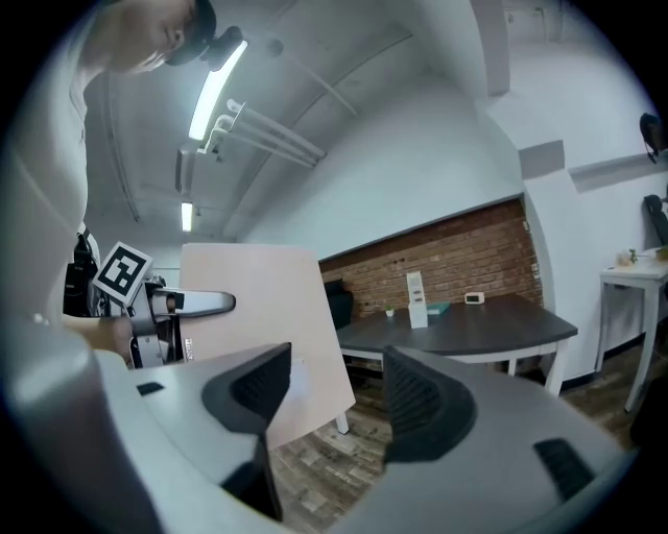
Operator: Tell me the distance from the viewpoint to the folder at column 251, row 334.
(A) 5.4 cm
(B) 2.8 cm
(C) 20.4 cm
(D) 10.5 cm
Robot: (C)
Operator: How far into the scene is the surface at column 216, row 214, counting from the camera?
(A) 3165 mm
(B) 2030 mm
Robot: (A)
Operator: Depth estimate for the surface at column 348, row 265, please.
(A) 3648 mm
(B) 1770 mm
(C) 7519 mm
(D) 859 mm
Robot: (B)
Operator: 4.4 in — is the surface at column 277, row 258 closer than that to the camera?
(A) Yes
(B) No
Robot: (B)
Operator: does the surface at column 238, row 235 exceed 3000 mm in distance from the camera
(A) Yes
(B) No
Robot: (A)
